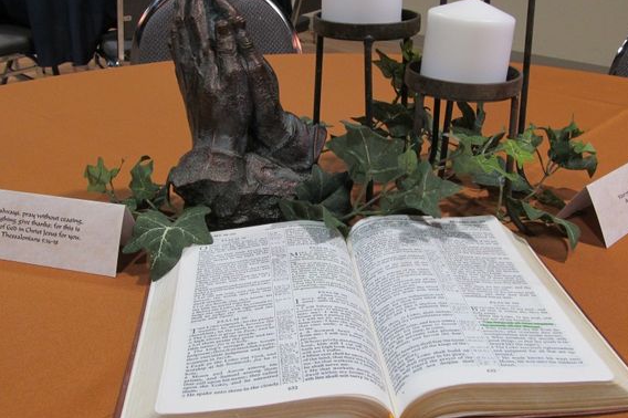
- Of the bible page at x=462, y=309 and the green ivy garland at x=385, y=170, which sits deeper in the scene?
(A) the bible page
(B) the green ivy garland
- (B) the green ivy garland
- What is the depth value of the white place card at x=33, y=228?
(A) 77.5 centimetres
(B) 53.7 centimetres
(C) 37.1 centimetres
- (A) 77.5 centimetres
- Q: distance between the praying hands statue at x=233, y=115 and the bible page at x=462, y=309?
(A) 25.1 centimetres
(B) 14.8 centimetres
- (A) 25.1 centimetres
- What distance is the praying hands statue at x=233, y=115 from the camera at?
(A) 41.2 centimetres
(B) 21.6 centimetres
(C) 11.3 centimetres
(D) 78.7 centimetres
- (D) 78.7 centimetres
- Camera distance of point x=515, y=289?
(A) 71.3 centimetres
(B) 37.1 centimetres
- (A) 71.3 centimetres
